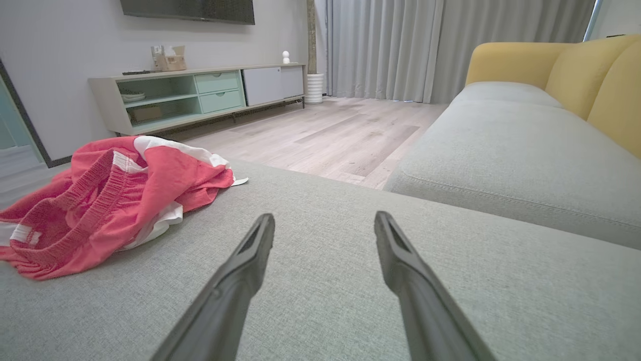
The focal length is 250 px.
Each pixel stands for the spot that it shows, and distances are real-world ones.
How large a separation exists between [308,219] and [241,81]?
2.276 meters

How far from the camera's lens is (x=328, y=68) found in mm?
3718

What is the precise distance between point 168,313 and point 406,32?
3.723m

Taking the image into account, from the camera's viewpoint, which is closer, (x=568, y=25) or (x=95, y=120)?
(x=95, y=120)

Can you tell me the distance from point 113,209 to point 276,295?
204 mm

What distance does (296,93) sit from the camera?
2.822m

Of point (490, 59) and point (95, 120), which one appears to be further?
point (490, 59)

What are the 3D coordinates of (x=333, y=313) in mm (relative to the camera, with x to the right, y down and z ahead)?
(10, 88, 194)

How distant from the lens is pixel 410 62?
3097mm

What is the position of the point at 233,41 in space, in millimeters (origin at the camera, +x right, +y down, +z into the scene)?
(-861, -1563, 2393)

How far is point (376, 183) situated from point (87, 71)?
2.020 m

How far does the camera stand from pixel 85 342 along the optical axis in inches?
7.33

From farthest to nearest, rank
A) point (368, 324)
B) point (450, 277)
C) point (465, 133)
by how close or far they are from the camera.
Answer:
1. point (465, 133)
2. point (450, 277)
3. point (368, 324)

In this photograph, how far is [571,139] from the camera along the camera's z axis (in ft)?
2.136

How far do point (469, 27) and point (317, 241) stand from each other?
138.95 inches

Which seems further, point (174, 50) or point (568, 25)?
point (568, 25)

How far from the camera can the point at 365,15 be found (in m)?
3.169

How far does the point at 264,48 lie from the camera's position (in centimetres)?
271.6

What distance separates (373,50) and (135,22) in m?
2.684

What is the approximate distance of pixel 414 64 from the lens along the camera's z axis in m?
3.081

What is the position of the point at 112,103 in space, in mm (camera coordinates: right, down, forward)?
(-1346, -629, 1554)

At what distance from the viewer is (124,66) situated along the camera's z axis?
174.1cm

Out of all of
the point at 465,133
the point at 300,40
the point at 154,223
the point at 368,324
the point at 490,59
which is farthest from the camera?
the point at 300,40
